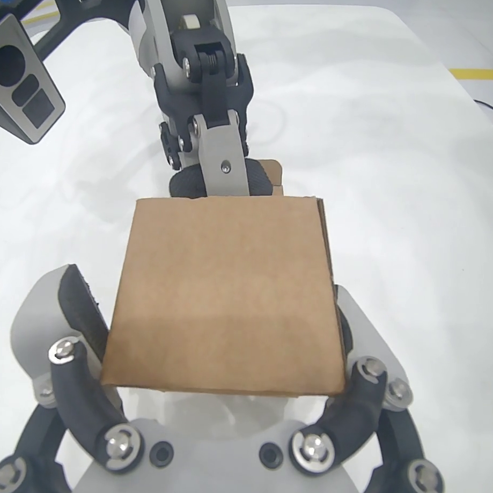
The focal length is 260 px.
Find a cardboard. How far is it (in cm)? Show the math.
Position in the image: (225, 304)
Opposite edges: (118, 290), (334, 298)
Size in the image = √((334 − 118)² + (298 − 290)²) = 216 px
True size ≈ 8.2 cm
Distance = focal length × true size / size in the image = 260 × 8.2 / 216 = 9.9 cm
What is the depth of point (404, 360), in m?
0.15
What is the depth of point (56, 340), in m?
0.08
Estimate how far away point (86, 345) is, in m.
0.09
